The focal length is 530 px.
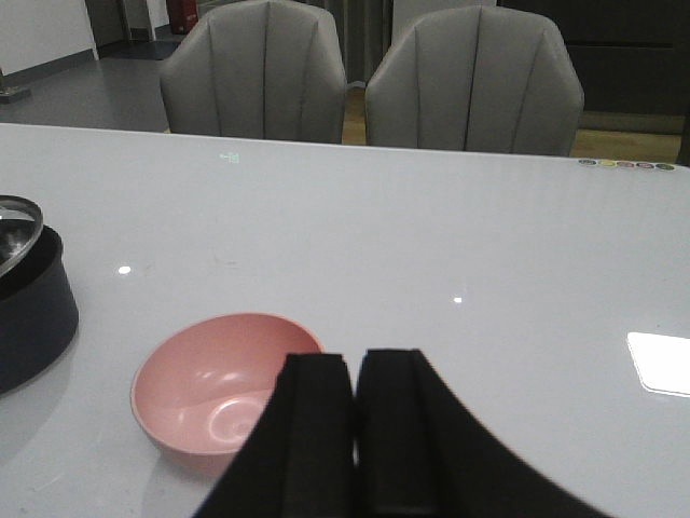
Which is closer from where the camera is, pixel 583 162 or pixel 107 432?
pixel 107 432

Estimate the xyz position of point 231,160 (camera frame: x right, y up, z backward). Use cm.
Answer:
(-17.7, 13.8, -85.0)

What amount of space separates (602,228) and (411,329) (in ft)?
1.041

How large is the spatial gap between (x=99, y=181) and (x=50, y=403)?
440 millimetres

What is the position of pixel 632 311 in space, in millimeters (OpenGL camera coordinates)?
(282, -63, -520)

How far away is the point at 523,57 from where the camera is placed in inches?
45.27

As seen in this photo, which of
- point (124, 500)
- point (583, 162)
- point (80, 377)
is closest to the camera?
point (124, 500)

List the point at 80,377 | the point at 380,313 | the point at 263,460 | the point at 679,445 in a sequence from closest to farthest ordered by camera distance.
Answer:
the point at 263,460 → the point at 679,445 → the point at 80,377 → the point at 380,313

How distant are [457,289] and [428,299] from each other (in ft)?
0.116

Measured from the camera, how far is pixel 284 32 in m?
1.298

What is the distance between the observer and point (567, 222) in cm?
67.1

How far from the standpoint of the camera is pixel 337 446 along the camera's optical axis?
85mm

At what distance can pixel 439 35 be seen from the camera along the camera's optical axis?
3.929 feet

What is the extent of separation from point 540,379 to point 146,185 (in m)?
0.591

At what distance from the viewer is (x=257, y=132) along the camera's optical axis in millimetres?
1401

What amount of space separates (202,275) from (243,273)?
0.044m

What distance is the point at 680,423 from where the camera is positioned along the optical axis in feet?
1.328

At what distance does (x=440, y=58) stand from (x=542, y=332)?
2.863 ft

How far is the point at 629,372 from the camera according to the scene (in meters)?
0.450

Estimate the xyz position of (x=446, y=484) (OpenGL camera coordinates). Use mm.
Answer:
(15, -34, -76)

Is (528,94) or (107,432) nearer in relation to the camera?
(107,432)

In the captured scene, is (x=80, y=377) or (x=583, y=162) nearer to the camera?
(x=80, y=377)

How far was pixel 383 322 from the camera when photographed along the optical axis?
0.506 m
